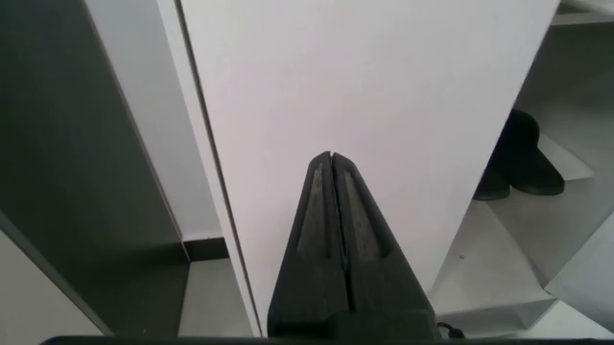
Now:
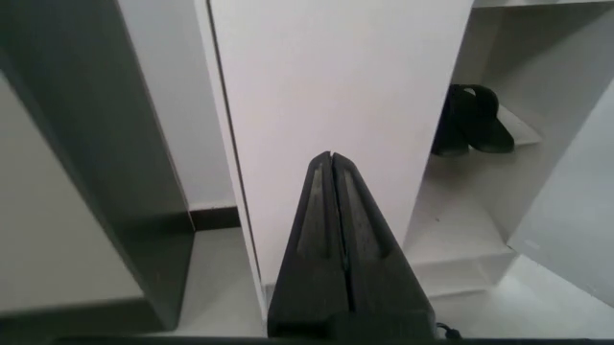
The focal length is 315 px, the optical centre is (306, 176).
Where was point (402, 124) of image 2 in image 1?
[440, 175]
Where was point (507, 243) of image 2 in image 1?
[545, 288]
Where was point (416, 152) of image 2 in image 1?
[455, 206]
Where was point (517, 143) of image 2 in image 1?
[566, 180]
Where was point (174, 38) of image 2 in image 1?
[160, 56]
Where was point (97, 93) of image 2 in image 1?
[62, 130]
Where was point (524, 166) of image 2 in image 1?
[570, 204]
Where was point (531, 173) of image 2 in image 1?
[579, 214]
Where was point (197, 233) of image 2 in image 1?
[192, 263]
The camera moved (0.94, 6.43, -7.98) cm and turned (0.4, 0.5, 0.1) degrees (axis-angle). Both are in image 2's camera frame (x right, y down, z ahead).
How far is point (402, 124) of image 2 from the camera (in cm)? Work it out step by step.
In image 1: (440, 175)
Lens distortion: small
Without the rotation = (440, 175) rotated by (-0.4, -0.5, -0.1) degrees = (437, 177)
Disparity in y = 177 - 124 = 53 px
Pixels from centre = 177 - 176 = 1 px
Depth = (focal length * move down - pixels from centre * move ahead) / disparity = (315 * 6.43 - 1 * (-7.98)) / 53 = (2025.45 - (-7.98)) / 53 = 2033.43 / 53 = 38.4 cm
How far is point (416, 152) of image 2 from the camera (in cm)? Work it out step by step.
In image 1: (455, 206)
Lens distortion: small
Without the rotation = (455, 206) rotated by (-0.4, -0.5, -0.1) degrees = (452, 208)
Disparity in y = 208 - 152 = 56 px
Pixels from centre = 208 - 176 = 32 px
Depth = (focal length * move down - pixels from centre * move ahead) / disparity = (315 * 6.43 - 32 * (-7.98)) / 56 = (2025.45 - (-255.36)) / 56 = 2280.81 / 56 = 40.7 cm
